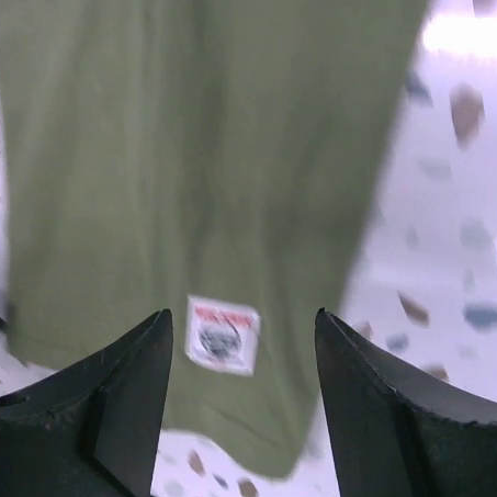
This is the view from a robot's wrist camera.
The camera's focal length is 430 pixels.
Q1. I'm about to grab the white sewn label. How wide is it? Give it in centimetres. Return JSON.
A1. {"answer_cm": 4.6}

Q2. Estimate depth: the white sewn label. Give it in centimetres. Return JSON.
A2. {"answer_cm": 25.5}

Q3. How far away does the olive cloth sit from the point where this was shot? Give it in centimetres. Return JSON.
A3. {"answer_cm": 21.9}

Q4. What's the straight distance from the olive cloth at (198, 142) over to the white sewn label at (222, 329)? Give it in centimetres. Return JSON.
A4. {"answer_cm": 10.7}

